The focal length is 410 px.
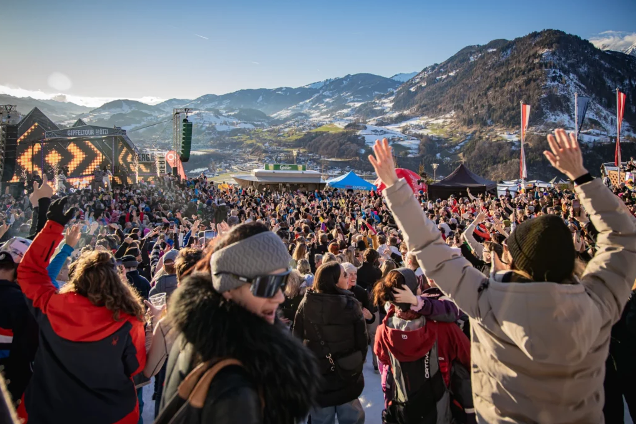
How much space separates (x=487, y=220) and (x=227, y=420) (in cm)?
1056

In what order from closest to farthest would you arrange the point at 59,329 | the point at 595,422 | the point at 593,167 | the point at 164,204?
1. the point at 595,422
2. the point at 59,329
3. the point at 164,204
4. the point at 593,167

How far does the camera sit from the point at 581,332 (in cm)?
146

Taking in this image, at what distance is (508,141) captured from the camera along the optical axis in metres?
76.5

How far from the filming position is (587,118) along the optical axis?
78.6m

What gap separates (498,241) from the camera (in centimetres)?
613

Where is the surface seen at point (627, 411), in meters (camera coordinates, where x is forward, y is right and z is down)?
(3.89, 2.93, 1.89)

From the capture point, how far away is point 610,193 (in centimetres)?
175

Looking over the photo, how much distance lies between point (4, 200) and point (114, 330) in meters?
18.9

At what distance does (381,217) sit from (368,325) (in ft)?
36.5

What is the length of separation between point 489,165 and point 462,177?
175 ft

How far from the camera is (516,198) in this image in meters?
18.2

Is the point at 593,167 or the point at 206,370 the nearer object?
the point at 206,370

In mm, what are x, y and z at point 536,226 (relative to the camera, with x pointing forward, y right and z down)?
(1601, 850, 59)

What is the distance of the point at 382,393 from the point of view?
14.1 ft

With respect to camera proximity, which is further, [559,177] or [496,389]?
[559,177]

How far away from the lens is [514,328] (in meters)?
1.48

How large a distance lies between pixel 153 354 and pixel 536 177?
75.2 metres

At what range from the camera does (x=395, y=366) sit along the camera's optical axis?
256cm

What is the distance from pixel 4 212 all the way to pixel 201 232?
8.43 metres

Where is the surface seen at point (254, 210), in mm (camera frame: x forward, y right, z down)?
(17416, -2680, -51)

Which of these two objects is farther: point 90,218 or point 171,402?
point 90,218

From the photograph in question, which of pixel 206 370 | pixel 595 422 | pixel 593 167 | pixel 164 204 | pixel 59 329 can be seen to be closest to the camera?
pixel 206 370
